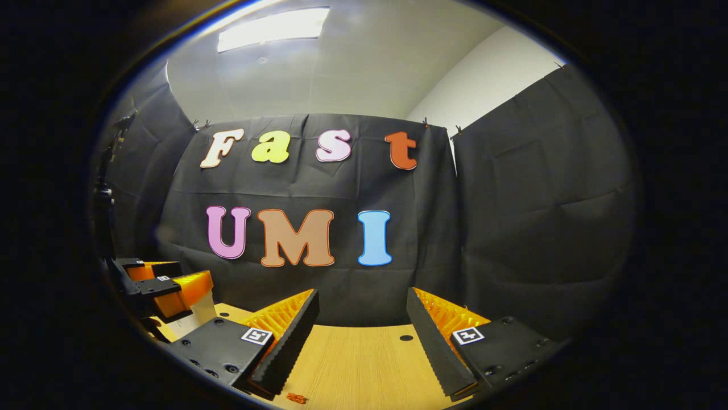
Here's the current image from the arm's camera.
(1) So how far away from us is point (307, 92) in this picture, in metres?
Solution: 1.741 m
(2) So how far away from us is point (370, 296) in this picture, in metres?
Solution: 0.815 m
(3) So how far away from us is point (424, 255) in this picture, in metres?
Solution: 0.855 m
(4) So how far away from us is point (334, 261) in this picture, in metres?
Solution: 0.849 m
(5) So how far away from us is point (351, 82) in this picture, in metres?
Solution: 1.643 m
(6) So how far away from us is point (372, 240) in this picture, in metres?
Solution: 0.871 m
